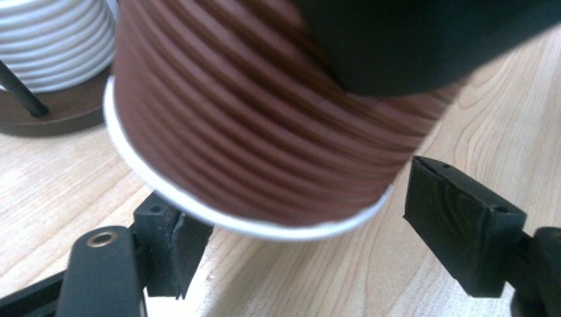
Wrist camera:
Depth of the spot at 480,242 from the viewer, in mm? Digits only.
65
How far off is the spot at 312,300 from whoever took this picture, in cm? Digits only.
12
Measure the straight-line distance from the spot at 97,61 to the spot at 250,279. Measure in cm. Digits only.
14
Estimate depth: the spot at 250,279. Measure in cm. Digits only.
12
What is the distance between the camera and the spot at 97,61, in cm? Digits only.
16
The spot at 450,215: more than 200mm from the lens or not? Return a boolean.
False
